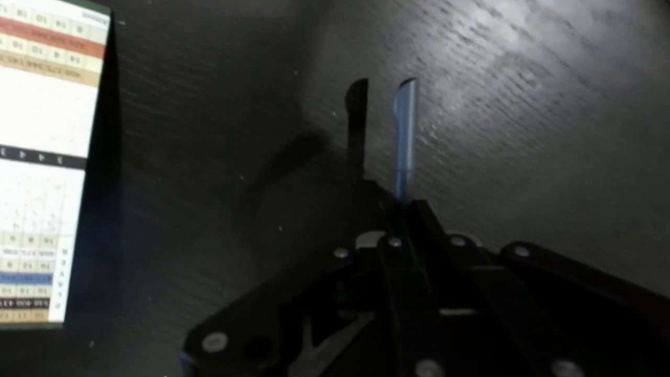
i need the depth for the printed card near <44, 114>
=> 0.168 metres
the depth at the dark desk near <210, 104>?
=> 0.185 metres
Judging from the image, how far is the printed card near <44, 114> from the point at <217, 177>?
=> 0.078 metres
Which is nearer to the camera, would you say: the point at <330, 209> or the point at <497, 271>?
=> the point at <497, 271>
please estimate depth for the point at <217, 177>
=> 0.198 metres
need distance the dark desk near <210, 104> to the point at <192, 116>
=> 0.011 metres
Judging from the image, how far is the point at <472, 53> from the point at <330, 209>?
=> 0.105 metres
